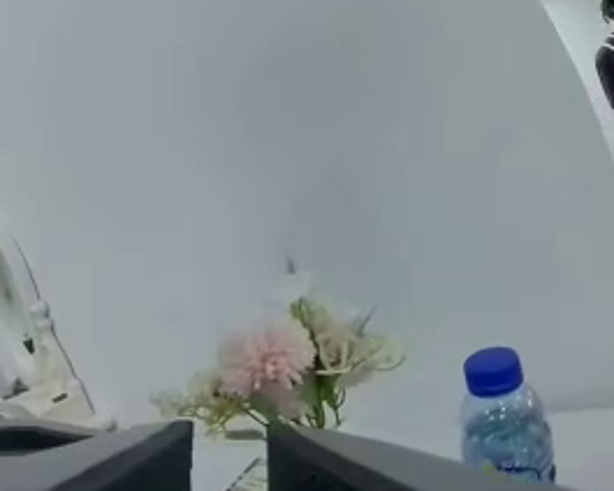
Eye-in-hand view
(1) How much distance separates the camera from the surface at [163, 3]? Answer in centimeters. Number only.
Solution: 55.7
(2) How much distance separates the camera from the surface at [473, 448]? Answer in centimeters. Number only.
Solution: 24.0
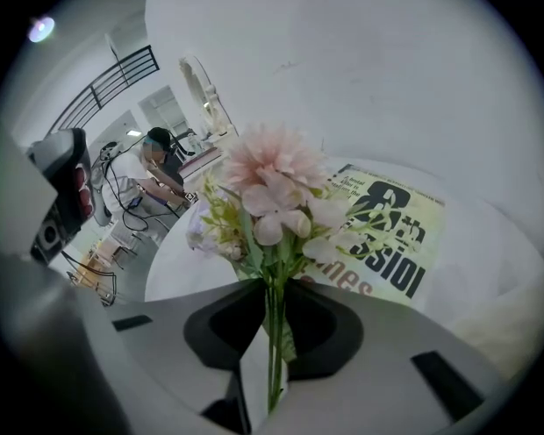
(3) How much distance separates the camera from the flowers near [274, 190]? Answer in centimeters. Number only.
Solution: 9.5
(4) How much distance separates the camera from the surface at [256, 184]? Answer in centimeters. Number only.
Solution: 9.7
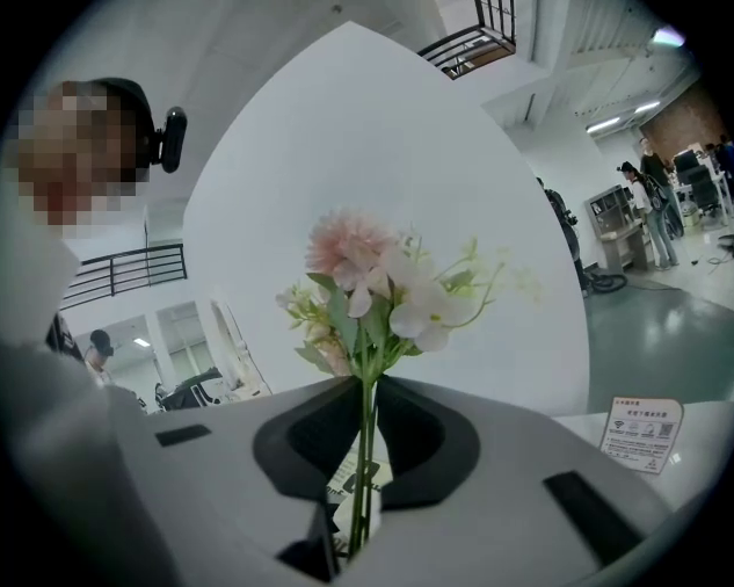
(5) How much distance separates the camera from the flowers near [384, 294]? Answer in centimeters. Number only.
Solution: 9.8
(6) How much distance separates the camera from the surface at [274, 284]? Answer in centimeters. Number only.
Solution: 62.6
